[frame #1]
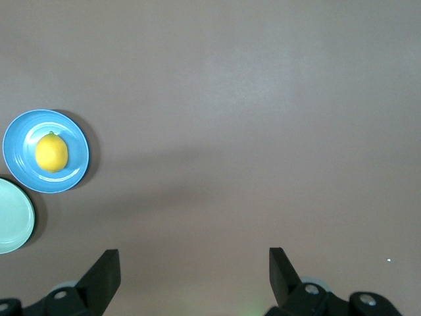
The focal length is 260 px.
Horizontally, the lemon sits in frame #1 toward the left.
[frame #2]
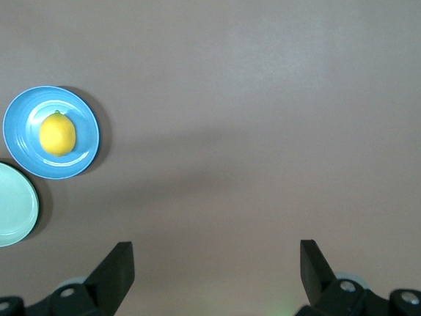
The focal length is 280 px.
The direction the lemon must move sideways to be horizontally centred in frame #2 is right.
